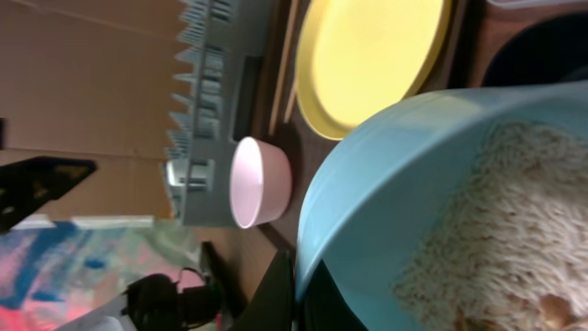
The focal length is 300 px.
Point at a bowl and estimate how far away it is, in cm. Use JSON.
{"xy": [254, 184], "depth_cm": 44.3}
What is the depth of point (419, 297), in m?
0.129
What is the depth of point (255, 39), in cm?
48.9
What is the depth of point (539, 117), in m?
0.112
